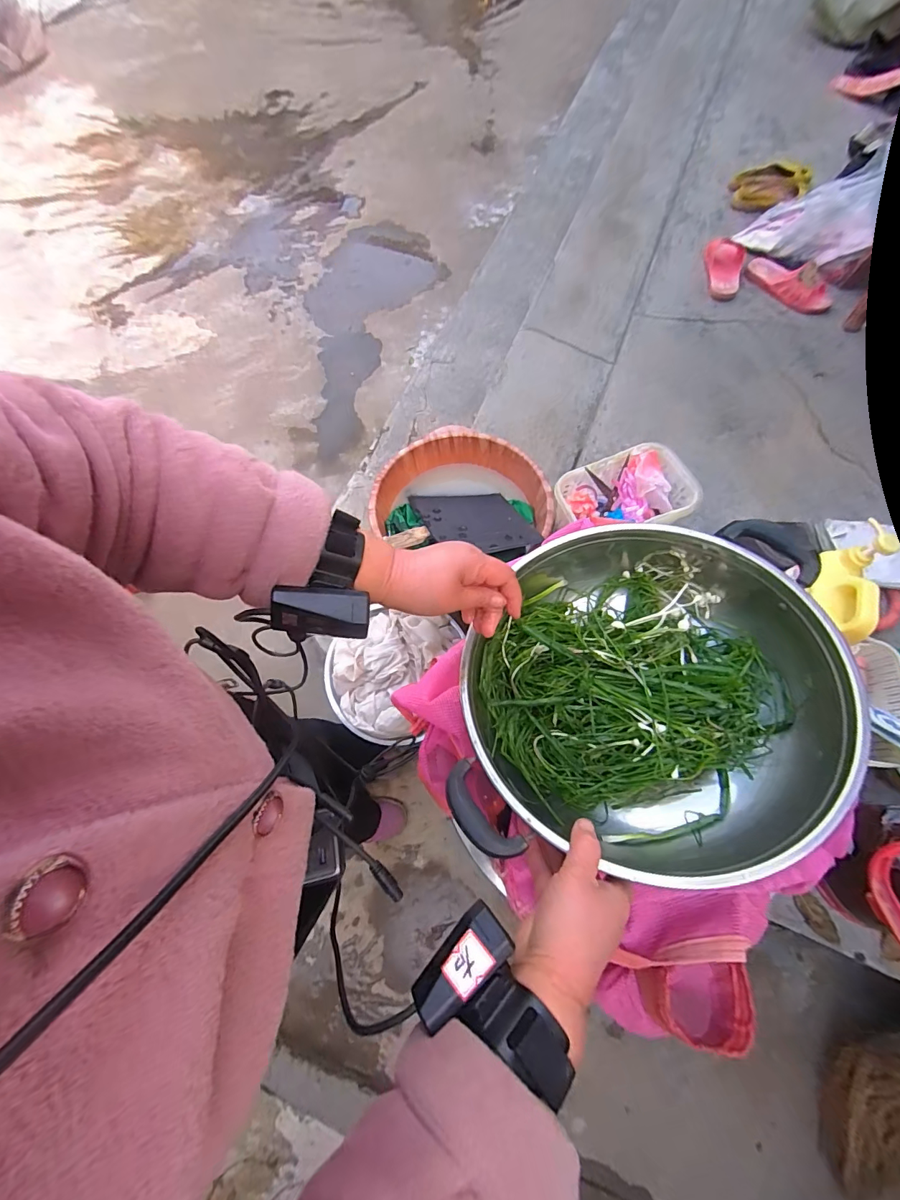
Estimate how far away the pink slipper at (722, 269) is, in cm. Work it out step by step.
Edges: (724, 238), (724, 301)
Actual size parallel to the image plane ≈ 16.5 cm
Size in pixels = 301 - 238 = 63 px
Focal length ≈ 440 px
Distance from the camera = focal length * actual size / size in pixels = 440 * 16.5 / 63 = 115.2 cm
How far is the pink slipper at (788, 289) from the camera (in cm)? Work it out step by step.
Edges: (751, 258), (827, 312)
Actual size parallel to the image plane ≈ 23.5 cm
Size in pixels = sqrt((827 - 751)^2 + (312 - 258)^2) = 93 px
Distance from the camera = focal length * actual size / size in pixels = 440 * 23.5 / 93 = 111.2 cm
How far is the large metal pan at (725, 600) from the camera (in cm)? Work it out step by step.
Edges: (459, 701), (868, 701)
Actual size parallel to the image plane ≈ 40.5 cm
Size in pixels = 868 - 459 = 409 px
Distance from the camera = focal length * actual size / size in pixels = 440 * 40.5 / 409 = 43.6 cm
